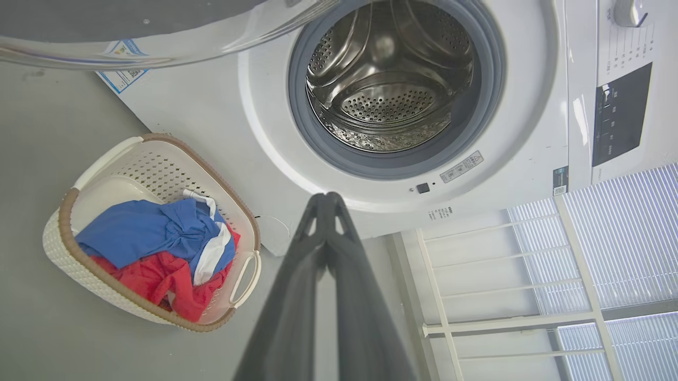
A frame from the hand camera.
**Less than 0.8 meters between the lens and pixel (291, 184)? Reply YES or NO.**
YES

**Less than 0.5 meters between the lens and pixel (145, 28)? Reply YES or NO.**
YES

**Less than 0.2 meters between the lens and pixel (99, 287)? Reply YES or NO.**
NO

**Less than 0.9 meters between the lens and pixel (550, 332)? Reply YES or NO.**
NO

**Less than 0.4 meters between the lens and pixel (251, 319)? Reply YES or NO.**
NO

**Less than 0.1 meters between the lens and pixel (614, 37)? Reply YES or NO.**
NO

